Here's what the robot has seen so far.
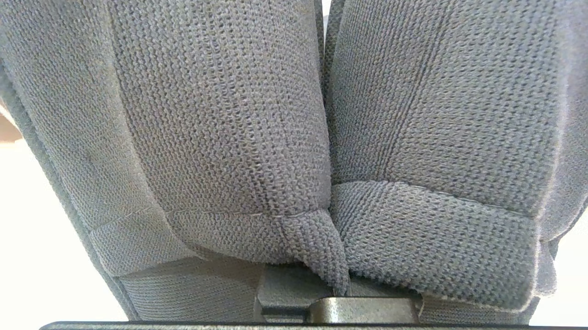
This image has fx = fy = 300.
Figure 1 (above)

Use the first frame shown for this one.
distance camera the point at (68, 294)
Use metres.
0.643 m
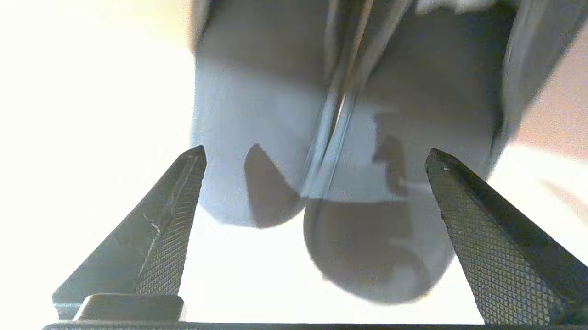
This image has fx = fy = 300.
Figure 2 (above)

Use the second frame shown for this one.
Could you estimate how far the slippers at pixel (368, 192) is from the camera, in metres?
0.179 m
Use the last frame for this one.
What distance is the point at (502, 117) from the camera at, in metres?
0.163 m
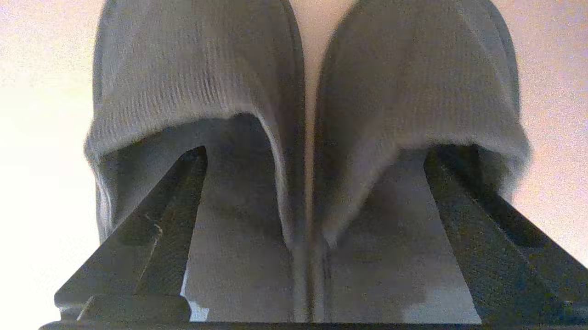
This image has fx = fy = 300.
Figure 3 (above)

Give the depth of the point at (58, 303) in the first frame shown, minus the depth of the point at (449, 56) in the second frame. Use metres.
0.468 m
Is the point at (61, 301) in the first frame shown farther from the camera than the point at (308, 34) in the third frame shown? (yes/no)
Yes
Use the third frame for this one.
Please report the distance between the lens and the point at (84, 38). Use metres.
0.154 m
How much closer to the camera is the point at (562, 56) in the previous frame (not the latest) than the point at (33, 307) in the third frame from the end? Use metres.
0.485 m
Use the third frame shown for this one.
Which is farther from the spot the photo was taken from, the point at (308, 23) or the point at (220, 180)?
The point at (308, 23)
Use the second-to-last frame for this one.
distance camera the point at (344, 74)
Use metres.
0.165 m
